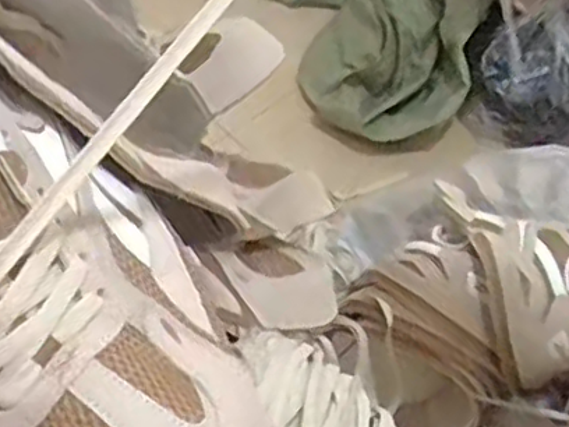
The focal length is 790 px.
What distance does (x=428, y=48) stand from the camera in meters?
1.072

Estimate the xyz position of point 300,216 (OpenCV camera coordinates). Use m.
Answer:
(0.012, 0.003, 0.575)

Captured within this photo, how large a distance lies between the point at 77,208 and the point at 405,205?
0.609 meters

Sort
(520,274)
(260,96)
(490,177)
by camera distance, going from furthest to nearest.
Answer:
1. (260,96)
2. (490,177)
3. (520,274)

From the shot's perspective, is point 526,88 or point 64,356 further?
point 526,88

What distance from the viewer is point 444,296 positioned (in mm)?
655

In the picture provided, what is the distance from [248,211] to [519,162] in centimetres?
41.3

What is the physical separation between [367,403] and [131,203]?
0.170m

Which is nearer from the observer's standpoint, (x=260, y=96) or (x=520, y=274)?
(x=520, y=274)

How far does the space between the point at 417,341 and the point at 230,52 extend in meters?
0.295

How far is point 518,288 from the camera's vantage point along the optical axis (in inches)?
24.69

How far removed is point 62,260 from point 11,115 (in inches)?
2.40

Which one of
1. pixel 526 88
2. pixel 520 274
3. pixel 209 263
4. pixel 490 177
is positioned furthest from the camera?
pixel 526 88

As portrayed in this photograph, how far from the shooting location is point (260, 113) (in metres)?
1.140

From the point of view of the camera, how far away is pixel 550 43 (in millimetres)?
1015

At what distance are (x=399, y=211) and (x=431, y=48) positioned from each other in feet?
0.951

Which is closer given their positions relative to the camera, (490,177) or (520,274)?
(520,274)

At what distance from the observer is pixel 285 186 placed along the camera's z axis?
570mm

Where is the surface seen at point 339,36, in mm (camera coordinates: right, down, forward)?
(79, -253, 1129)

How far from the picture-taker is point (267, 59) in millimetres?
541

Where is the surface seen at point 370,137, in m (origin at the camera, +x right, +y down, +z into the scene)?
(0.110, -0.097, 1.004)

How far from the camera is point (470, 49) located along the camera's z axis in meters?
1.030

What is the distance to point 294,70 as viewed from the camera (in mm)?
1134
